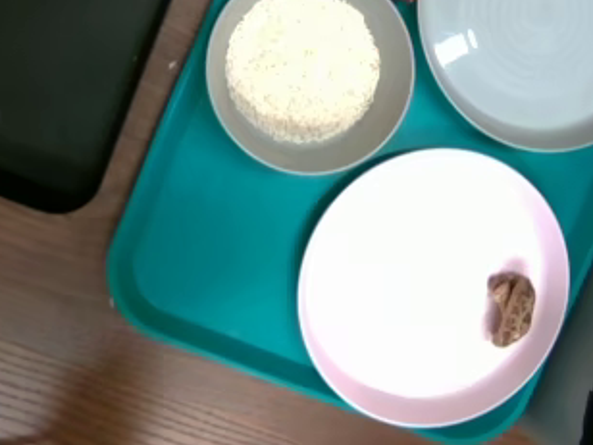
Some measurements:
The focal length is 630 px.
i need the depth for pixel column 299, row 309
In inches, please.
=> About 15.9in from the camera.
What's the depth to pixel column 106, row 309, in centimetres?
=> About 40.2cm from the camera.
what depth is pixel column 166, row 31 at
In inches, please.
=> Estimated at 14.9in.
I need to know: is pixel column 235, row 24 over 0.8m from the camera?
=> no
